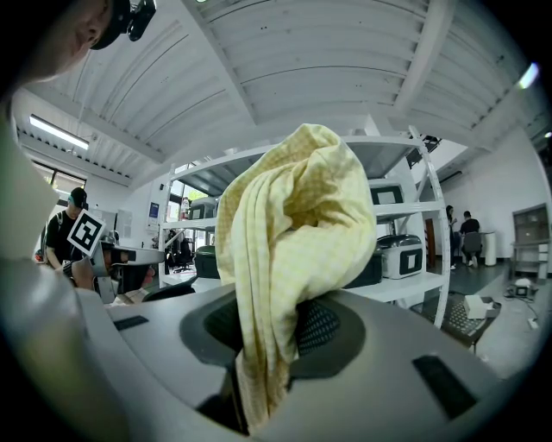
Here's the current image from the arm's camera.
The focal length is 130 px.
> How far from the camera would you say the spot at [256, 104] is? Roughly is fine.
1.20 m
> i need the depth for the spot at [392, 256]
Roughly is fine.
0.58 m
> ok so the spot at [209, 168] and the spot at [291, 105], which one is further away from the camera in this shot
the spot at [291, 105]
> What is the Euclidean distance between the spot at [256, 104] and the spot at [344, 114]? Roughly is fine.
1.01 m
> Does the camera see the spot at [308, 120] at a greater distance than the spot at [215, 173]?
yes
